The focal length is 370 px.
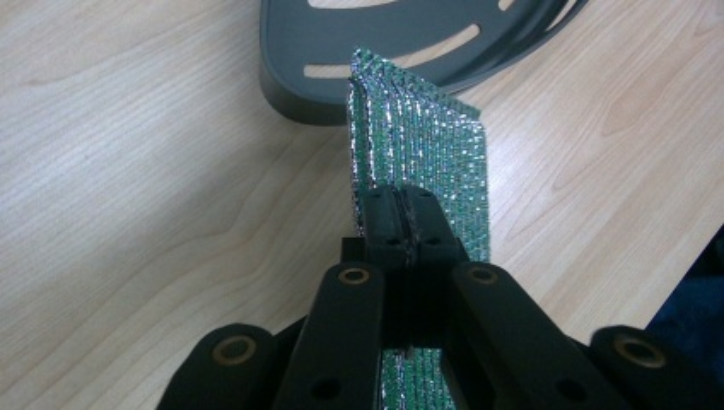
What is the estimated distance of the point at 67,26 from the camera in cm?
17.8

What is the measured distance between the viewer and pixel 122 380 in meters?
0.177

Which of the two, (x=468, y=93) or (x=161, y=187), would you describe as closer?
(x=161, y=187)

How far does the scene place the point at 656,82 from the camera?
27.5cm

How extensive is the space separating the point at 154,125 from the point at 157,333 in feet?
0.341

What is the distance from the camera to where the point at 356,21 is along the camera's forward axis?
214 millimetres

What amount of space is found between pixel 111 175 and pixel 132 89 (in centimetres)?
4.4

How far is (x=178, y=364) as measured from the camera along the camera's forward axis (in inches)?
7.24

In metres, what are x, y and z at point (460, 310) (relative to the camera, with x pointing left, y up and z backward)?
(-0.019, -0.020, -0.071)

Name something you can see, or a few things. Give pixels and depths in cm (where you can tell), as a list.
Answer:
- tray (299,89)
- cloth (427,163): 15.8 cm

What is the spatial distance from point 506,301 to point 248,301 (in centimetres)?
15.7

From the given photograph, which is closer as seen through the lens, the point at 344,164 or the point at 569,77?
the point at 344,164

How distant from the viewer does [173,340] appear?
0.603 feet

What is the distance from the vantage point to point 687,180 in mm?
279

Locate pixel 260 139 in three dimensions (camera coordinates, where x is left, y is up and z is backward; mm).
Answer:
(55, 35, -199)

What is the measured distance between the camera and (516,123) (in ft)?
0.792

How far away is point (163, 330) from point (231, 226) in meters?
0.061
